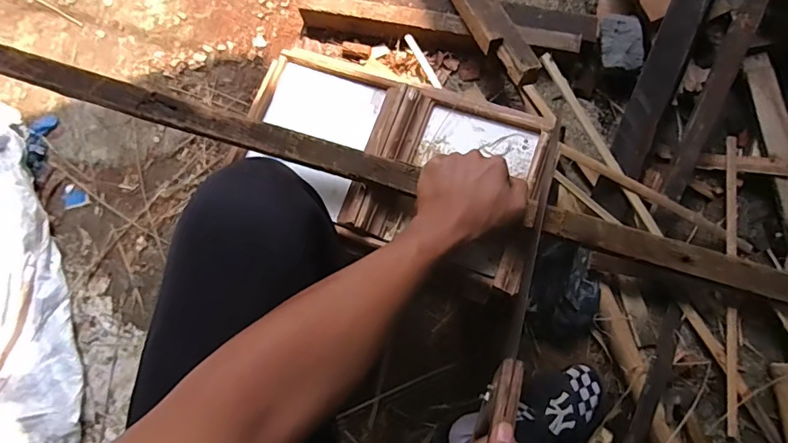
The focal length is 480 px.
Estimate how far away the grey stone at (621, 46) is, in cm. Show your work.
Endpoints: (625, 14), (625, 71)
True span ~ 10.5 cm
Span in the image = 71 - 14 = 57 px
Depth = focal length * true span / span in the image = 480 * 10.5 / 57 = 88.4 cm
